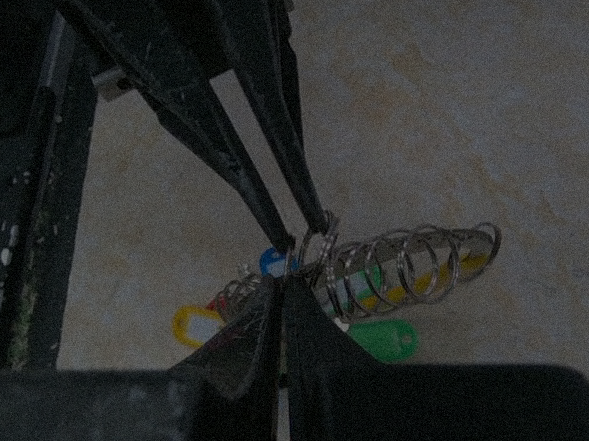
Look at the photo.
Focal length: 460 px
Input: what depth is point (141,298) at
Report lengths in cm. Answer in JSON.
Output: {"value_cm": 28.0}
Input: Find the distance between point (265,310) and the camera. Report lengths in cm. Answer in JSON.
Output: {"value_cm": 10.9}
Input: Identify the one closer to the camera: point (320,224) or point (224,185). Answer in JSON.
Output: {"value": "point (320,224)"}
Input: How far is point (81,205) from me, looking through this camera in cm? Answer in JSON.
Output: {"value_cm": 31.4}
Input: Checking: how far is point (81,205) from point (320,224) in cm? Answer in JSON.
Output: {"value_cm": 23.2}
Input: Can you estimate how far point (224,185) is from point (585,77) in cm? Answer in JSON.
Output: {"value_cm": 27.0}
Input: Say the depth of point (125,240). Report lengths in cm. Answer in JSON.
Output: {"value_cm": 29.9}
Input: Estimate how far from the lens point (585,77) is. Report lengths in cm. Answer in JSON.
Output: {"value_cm": 32.8}
